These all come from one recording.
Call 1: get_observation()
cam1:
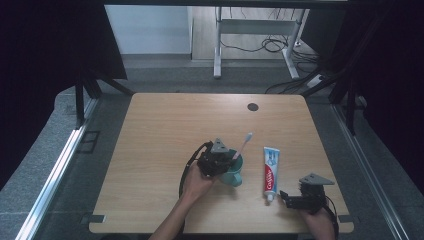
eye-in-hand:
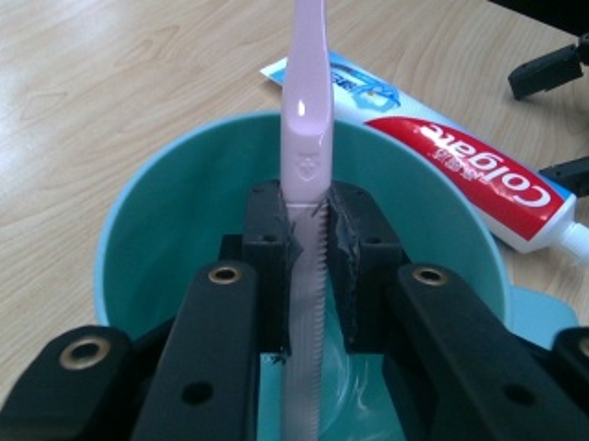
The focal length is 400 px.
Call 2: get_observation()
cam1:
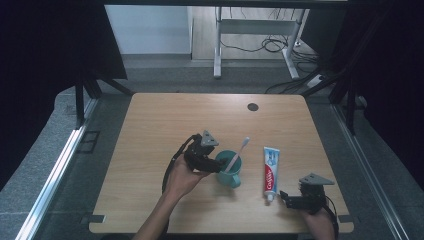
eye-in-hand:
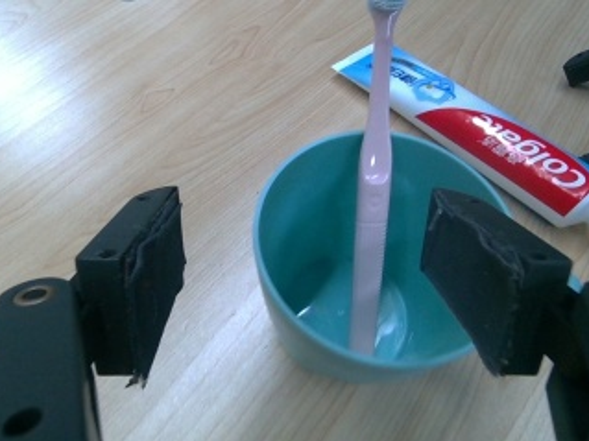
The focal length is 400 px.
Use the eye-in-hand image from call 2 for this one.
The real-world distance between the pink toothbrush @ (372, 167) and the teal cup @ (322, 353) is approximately 0.070 m.
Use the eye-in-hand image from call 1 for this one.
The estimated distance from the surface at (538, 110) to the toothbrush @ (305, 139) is 0.271 m.
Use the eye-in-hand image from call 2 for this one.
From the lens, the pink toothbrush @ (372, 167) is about 0.151 m away.
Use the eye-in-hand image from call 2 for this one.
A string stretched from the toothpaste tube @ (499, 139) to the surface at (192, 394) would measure 0.228 m.
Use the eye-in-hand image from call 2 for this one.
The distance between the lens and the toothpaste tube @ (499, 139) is 0.248 m.
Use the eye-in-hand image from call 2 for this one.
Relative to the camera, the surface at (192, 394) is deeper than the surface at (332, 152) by 0.041 m.
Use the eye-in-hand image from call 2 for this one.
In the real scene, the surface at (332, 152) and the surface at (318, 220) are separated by 0.044 m, point to point.
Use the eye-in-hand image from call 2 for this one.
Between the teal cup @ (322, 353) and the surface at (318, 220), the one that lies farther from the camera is the surface at (318, 220).
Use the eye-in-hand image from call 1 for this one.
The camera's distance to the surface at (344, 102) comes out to 0.237 m.
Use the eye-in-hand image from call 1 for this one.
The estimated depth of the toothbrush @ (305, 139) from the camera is 0.092 m.
